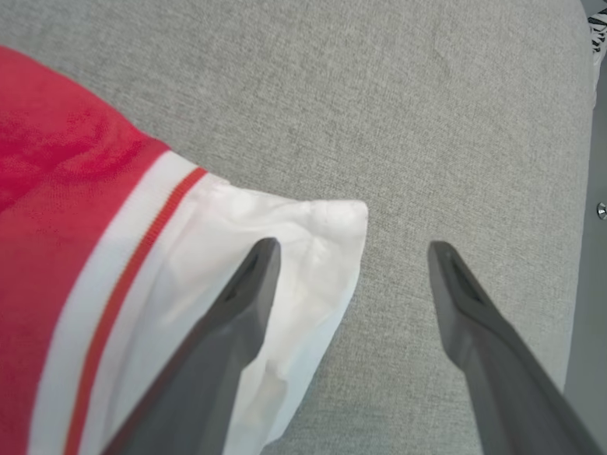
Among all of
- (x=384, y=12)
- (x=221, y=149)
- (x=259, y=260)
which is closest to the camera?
(x=259, y=260)

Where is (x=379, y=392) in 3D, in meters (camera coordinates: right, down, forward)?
(0.031, 0.067, 0.154)

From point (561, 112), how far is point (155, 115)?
9.17 inches

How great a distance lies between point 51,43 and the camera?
117 millimetres

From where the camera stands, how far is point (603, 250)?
2.605 ft

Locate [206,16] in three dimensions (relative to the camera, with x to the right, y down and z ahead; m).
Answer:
(-0.034, -0.075, 0.135)

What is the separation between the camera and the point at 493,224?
0.185 meters

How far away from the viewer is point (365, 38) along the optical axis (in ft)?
0.527

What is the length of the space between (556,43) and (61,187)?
280mm

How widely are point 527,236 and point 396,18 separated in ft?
0.433

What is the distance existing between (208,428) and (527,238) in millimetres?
191

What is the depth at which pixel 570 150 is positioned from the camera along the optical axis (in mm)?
224

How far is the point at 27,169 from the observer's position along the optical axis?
10.2cm

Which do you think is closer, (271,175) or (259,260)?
(259,260)

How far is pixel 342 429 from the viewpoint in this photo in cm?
14.7

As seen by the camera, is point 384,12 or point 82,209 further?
point 384,12

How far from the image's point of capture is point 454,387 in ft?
0.554
